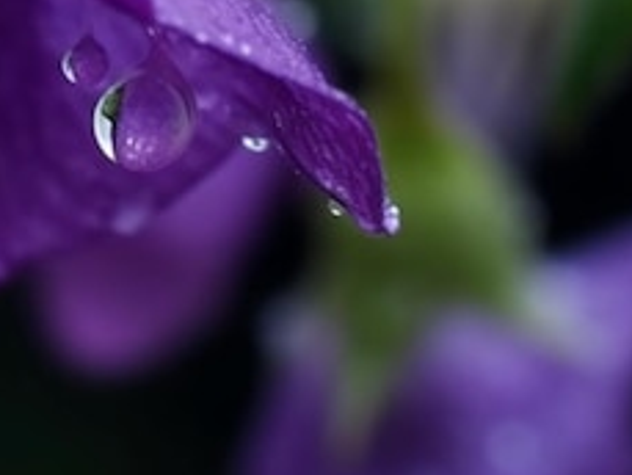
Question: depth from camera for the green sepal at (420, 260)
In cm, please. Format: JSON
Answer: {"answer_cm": 21.1}

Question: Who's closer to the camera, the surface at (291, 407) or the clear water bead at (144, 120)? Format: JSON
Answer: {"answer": "clear water bead at (144, 120)"}

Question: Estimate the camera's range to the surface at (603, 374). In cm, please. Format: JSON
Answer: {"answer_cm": 22.6}

